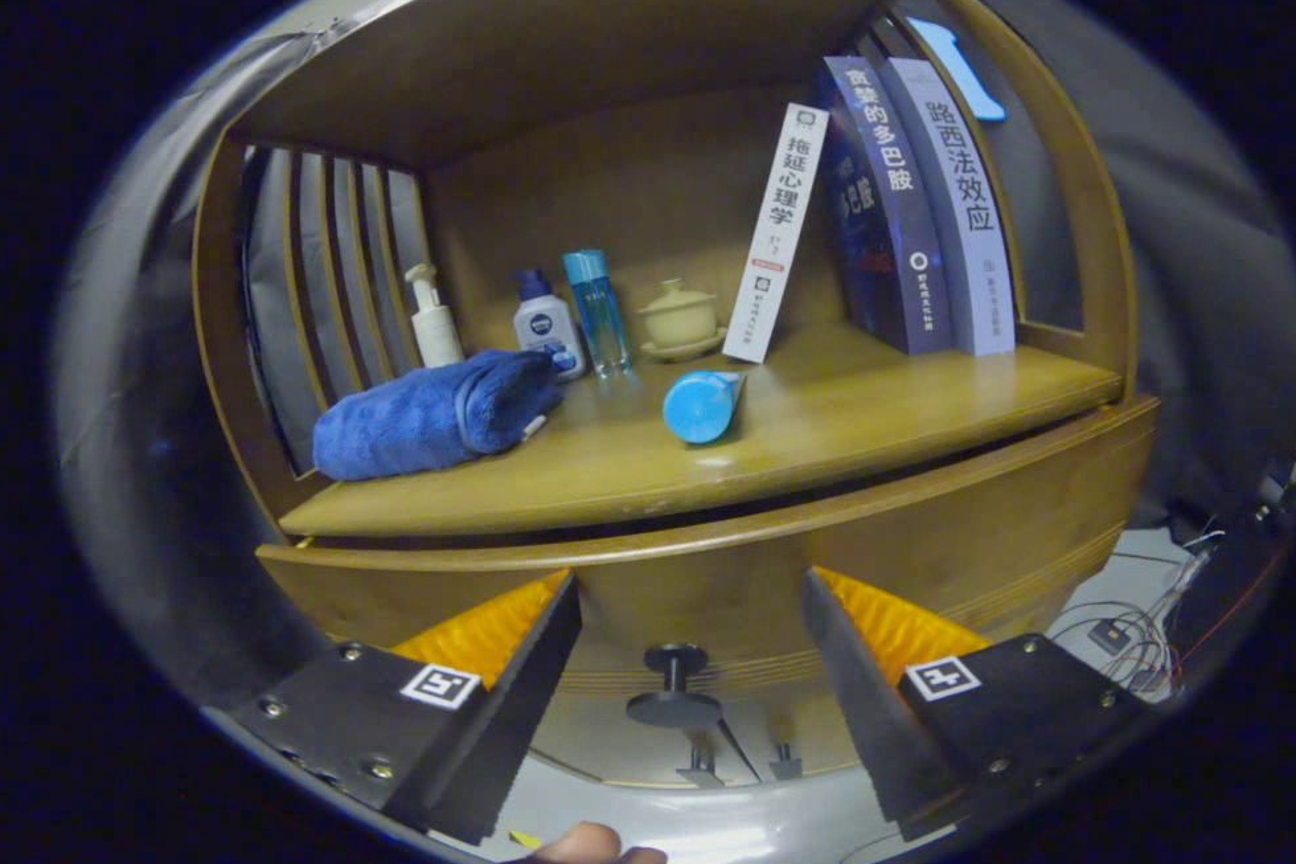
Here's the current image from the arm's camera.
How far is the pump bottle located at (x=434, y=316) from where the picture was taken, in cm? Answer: 38.6cm
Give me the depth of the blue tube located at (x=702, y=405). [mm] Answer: 187mm
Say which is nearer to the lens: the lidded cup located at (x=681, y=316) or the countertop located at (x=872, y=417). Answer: the countertop
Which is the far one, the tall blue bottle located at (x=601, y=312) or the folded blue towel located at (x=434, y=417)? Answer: the tall blue bottle
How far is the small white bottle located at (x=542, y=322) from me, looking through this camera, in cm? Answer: 41.5cm
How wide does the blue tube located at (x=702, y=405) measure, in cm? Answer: 3.2cm
